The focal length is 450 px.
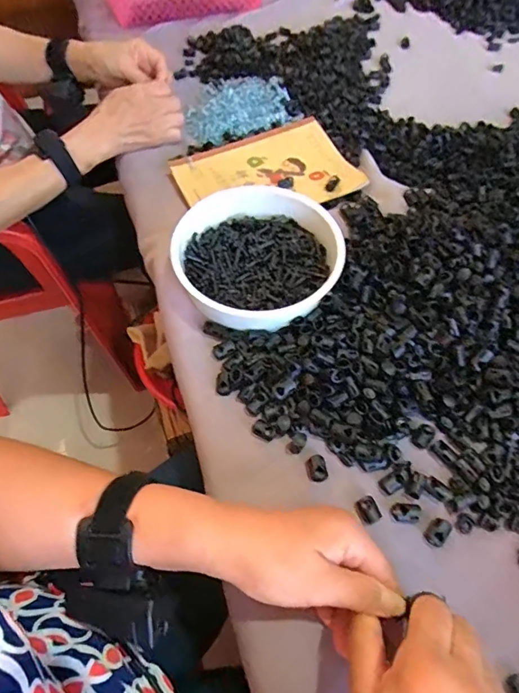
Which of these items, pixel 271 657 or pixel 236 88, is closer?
pixel 271 657

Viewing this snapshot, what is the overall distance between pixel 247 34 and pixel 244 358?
578mm

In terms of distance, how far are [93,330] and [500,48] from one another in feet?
3.106

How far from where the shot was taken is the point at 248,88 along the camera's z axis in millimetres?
625

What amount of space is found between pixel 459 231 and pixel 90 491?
0.393 m

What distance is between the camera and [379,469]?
0.363 meters

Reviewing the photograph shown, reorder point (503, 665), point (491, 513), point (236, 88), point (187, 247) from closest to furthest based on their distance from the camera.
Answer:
1. point (503, 665)
2. point (491, 513)
3. point (187, 247)
4. point (236, 88)

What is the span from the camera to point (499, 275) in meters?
0.413

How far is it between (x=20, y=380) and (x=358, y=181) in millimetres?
814

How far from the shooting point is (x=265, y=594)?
26.3cm

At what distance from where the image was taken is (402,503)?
13.80 inches

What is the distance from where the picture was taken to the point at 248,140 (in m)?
0.580

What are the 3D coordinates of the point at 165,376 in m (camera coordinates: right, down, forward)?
(-0.135, 0.043, 0.638)

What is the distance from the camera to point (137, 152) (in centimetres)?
58.8

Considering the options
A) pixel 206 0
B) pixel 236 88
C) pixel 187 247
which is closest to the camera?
pixel 187 247

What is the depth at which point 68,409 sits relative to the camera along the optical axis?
3.347ft

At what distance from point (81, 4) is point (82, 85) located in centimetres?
27.3

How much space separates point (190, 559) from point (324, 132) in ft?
1.743

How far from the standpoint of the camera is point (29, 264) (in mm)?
627

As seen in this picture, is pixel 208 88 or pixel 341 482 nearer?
pixel 341 482

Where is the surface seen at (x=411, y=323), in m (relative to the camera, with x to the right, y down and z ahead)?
(0.136, -0.021, 0.400)

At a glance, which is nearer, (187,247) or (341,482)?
(341,482)

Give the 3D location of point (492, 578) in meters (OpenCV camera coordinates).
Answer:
(0.171, 0.170, 0.328)
